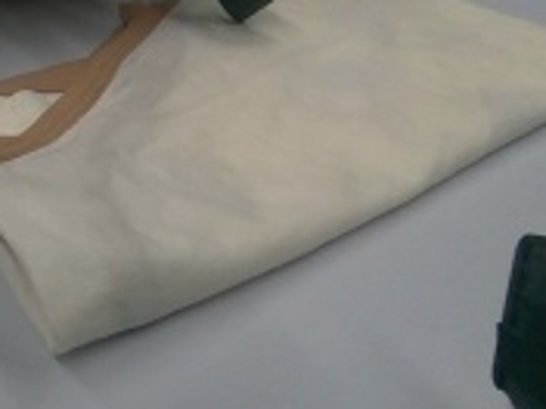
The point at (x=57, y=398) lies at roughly 15 cm from the camera.
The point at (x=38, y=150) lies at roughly 20 cm from the camera.
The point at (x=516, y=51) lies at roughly 28 cm from the camera.
